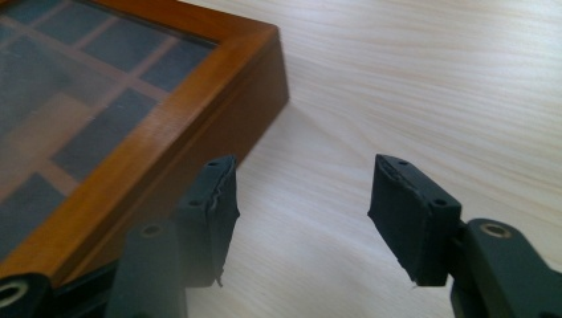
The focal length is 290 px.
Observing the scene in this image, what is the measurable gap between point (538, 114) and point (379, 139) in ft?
0.339

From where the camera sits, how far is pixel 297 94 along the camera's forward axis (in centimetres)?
22.6

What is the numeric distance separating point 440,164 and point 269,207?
0.111 meters

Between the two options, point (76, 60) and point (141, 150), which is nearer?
point (141, 150)

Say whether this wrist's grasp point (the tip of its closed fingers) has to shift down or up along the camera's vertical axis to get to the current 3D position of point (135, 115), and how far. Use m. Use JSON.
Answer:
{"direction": "up", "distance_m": 0.032}

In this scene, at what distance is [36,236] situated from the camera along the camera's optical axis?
0.382 feet

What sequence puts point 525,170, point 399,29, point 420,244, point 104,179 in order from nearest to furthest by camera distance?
point 420,244, point 104,179, point 525,170, point 399,29

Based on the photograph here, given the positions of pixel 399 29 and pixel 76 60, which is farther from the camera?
pixel 399 29

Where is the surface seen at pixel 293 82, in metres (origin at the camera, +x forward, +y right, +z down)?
(0.233, 0.011, -0.062)

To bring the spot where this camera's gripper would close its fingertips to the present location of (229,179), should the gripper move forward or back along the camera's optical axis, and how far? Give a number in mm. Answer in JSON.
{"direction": "back", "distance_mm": 22}

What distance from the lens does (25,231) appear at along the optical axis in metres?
0.125

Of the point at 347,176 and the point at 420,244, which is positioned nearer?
the point at 420,244

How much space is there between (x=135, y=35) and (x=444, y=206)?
21.1cm

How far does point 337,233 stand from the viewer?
6.64 inches

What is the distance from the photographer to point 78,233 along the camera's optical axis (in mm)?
114

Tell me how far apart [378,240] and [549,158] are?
0.381 feet

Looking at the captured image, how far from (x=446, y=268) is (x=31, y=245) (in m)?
0.149

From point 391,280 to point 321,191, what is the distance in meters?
0.063

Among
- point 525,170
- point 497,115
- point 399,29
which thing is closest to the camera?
point 525,170

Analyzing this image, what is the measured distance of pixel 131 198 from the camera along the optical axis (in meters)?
0.124

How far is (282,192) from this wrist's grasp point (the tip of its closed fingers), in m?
0.076

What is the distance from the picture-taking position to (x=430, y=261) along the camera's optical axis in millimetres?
74

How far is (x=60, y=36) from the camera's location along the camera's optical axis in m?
0.211

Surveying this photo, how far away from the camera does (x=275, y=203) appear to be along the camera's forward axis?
184mm

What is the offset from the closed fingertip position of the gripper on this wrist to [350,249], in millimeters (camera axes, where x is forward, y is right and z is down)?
(51, 31, 43)

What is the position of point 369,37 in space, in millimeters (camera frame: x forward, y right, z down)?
(247, 77, -105)

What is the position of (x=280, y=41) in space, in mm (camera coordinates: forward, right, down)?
(173, 0, -71)
